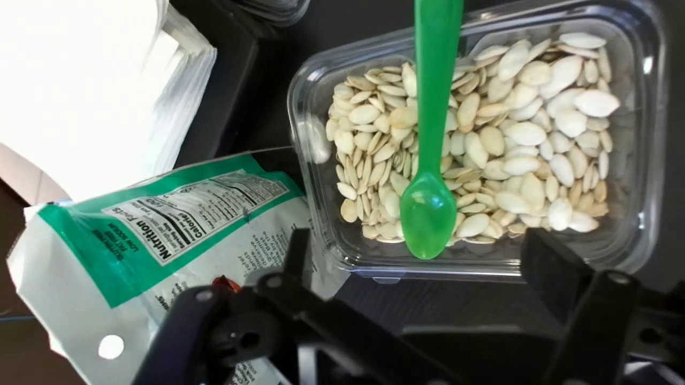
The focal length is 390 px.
closer to camera (the spot at (617, 93) vs the spot at (318, 175)): The spot at (617, 93)
line length the spot at (268, 231) to the spot at (318, 175): 5.4 cm
the spot at (46, 140) to the spot at (199, 217) straight line: 17.1 cm
camera depth of the spot at (199, 217): 23.5 cm
the spot at (398, 187) depth (from camera): 24.6 cm
